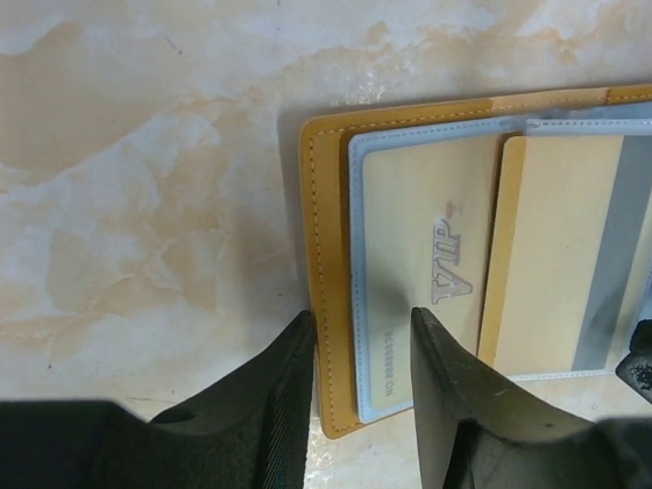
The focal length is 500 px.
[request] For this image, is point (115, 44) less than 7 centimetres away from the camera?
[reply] no
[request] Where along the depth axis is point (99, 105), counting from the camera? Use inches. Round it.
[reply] roughly 5 inches
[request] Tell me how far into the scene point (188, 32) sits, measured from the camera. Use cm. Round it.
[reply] roughly 12 centimetres
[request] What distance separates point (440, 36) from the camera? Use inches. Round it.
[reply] roughly 5 inches
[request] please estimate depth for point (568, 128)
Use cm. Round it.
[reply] roughly 15 centimetres
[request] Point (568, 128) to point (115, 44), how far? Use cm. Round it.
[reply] roughly 13 centimetres
